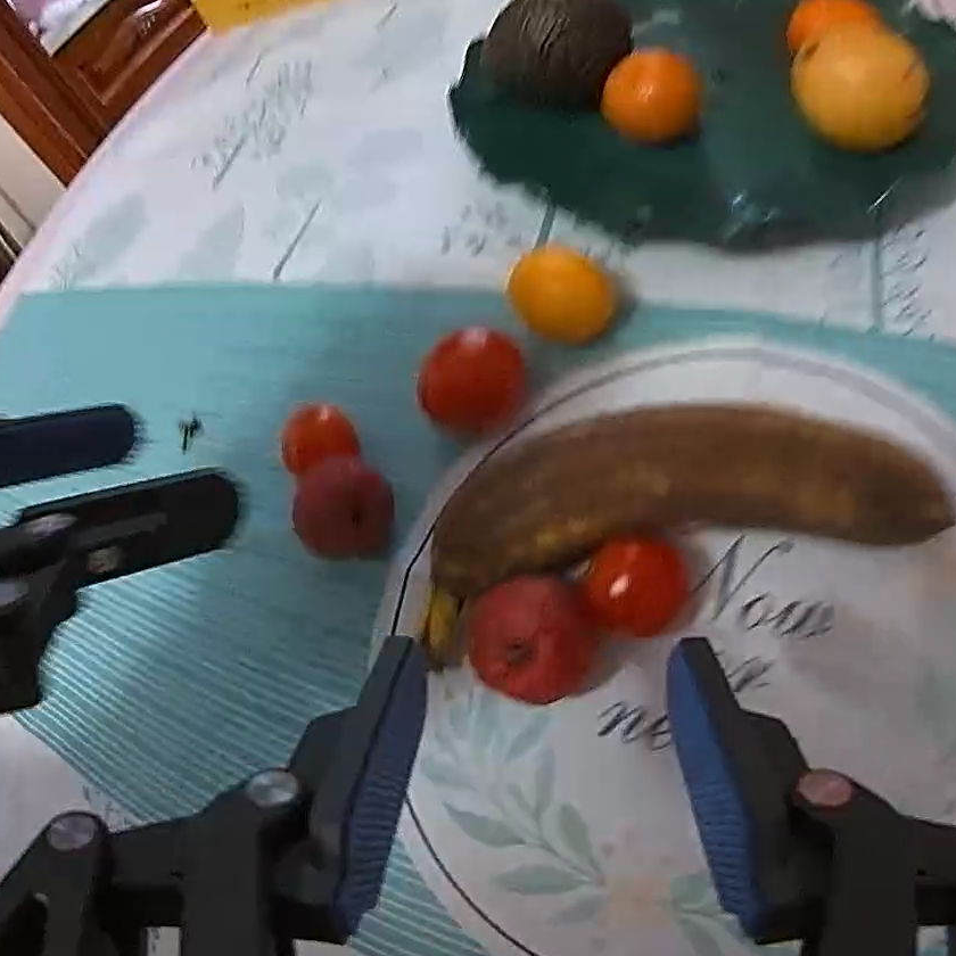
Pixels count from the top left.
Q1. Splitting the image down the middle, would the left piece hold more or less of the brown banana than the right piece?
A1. less

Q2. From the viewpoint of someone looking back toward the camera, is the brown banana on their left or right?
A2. left

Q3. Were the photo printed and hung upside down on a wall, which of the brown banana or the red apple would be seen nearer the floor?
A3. the brown banana

